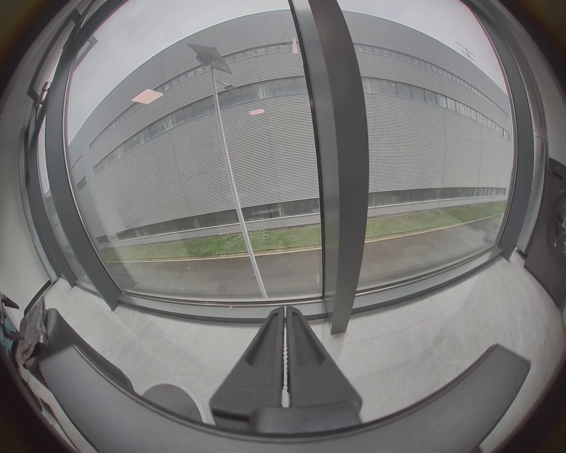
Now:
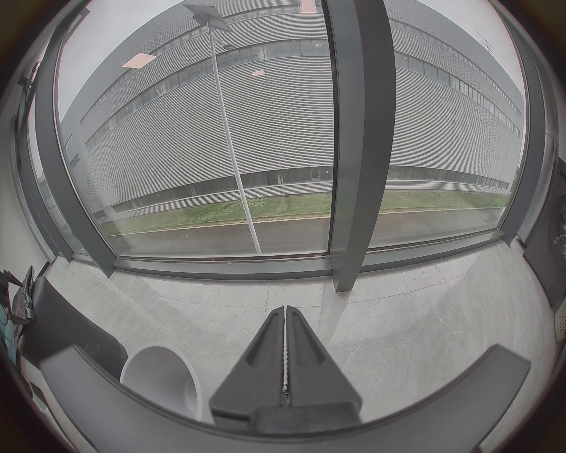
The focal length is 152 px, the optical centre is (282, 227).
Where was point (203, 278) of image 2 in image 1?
[206, 320]
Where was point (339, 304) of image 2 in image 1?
[334, 345]
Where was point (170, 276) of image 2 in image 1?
[174, 316]
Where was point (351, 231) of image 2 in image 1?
[336, 286]
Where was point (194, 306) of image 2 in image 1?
[197, 346]
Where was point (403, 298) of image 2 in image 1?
[396, 336]
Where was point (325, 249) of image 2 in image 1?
[319, 294]
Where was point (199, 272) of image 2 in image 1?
[201, 314]
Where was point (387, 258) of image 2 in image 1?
[380, 298]
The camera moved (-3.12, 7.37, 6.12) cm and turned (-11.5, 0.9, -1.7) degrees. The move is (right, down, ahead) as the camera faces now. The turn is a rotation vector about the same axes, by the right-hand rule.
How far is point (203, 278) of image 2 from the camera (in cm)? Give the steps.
Same point in image 1: (206, 320)
Lens distortion: too large to triangulate
Depth ≈ 63.6 cm
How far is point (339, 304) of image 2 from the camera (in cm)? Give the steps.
Same point in image 1: (334, 345)
Lens distortion: too large to triangulate
Depth ≈ 49.8 cm
